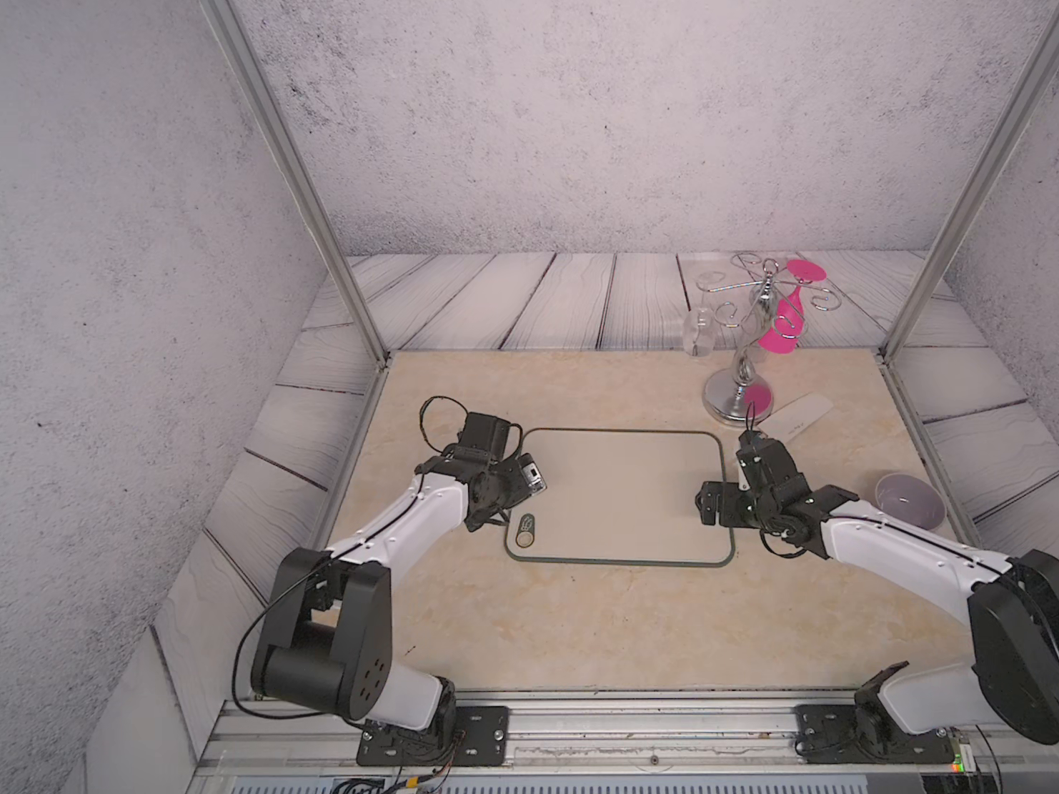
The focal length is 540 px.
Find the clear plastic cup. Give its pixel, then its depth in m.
(698, 330), 1.087 m
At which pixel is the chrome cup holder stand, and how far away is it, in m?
(739, 397), 1.131 m
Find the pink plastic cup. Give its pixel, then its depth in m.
(790, 316), 1.026 m
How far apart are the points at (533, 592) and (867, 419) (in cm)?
74.9
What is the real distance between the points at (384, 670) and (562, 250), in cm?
81.0
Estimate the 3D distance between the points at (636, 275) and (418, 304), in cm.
47.7
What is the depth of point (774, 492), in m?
0.686
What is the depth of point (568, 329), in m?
1.231
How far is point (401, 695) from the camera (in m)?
0.567
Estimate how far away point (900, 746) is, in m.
0.682
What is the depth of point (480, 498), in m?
0.671
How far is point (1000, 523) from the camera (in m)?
0.939
